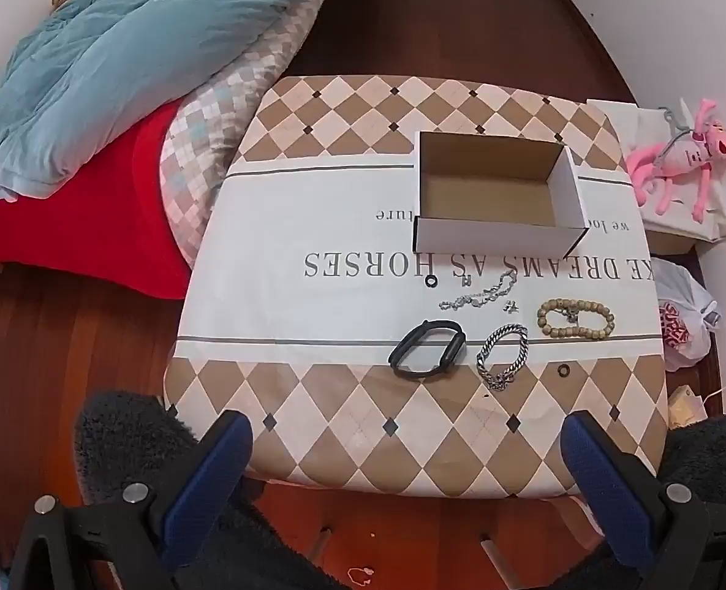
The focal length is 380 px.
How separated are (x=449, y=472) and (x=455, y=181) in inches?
12.97

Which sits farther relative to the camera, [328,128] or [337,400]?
[328,128]

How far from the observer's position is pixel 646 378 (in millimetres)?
326

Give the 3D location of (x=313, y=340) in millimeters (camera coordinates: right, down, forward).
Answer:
(-50, 46, 381)

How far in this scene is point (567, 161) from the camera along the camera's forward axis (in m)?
0.359

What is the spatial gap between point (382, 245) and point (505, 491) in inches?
11.36

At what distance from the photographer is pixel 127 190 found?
1.565 feet

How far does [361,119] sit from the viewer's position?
493 mm

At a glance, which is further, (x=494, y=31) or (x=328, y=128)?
(x=494, y=31)

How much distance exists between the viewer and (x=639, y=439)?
30.3 cm

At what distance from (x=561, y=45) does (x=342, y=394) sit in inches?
68.72

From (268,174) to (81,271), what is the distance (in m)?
0.610

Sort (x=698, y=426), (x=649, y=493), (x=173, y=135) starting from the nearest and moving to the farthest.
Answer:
(x=649, y=493) → (x=698, y=426) → (x=173, y=135)

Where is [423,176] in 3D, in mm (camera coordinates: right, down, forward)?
(72, -145, 441)

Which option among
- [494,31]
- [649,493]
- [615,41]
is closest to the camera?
[649,493]

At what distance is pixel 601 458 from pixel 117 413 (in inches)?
15.11

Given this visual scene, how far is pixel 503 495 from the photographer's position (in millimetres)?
309

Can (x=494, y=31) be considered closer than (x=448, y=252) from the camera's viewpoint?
No

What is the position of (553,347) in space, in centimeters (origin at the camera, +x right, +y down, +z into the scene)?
(19.7, 5.5, 35.3)

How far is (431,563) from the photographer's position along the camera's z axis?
632 millimetres

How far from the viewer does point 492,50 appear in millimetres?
1219

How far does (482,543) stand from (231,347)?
2.046ft

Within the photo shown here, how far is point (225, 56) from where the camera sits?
51.7cm
